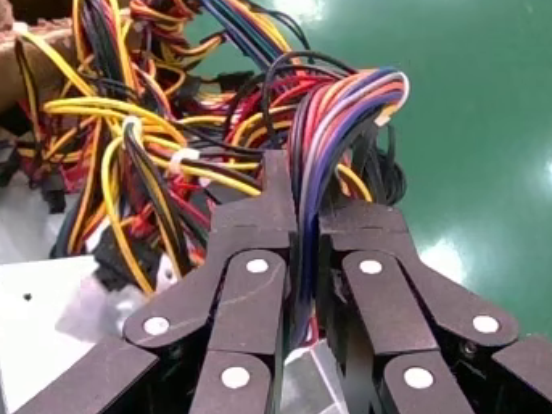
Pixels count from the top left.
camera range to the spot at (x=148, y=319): 10.2 centimetres
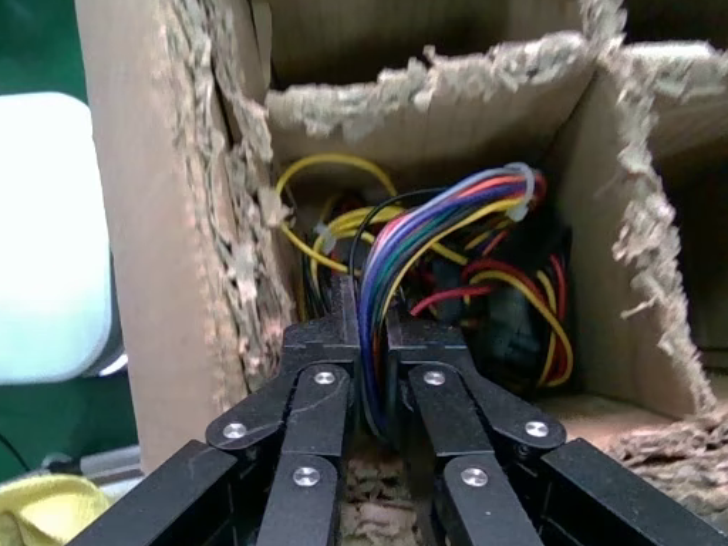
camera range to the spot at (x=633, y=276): 16.0 centimetres
